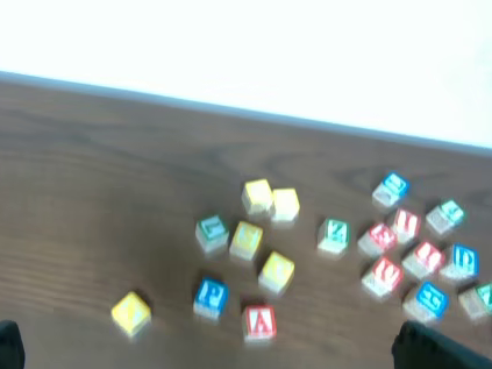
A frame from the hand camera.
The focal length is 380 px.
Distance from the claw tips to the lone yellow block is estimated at 31.2 centimetres.
